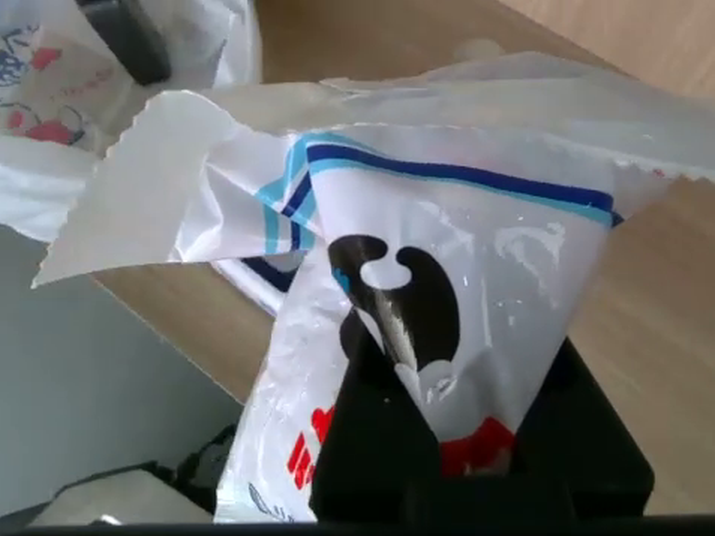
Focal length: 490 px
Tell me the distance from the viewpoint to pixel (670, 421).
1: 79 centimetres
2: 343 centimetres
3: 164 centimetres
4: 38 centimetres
4
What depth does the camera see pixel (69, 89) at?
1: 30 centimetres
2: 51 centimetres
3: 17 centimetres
2
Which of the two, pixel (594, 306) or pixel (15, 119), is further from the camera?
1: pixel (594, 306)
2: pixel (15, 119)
2
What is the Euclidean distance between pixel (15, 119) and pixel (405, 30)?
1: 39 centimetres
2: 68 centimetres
1
